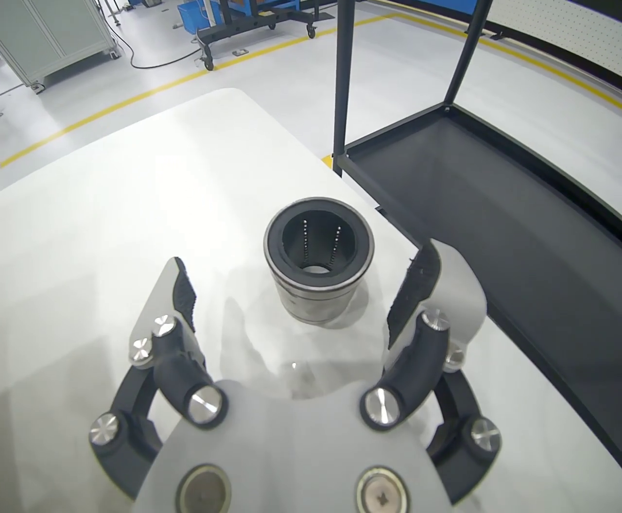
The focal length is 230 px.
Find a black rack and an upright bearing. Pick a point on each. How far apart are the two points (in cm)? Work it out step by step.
Black rack: at (487, 185), depth: about 45.3 cm
Upright bearing: at (319, 283), depth: about 9.4 cm
Offset across the image: about 40.2 cm
Depth offset = 45.3 - 9.4 = 35.9 cm
Distance = sqrt(offset across the image^2 + depth offset^2) = sqrt(40.2^2 + 35.9^2) = 53.9 cm
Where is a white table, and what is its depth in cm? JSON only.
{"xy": [145, 193], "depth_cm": 22.1}
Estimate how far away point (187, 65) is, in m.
1.836
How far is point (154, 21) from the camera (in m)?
2.714
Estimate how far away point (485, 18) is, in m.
0.405
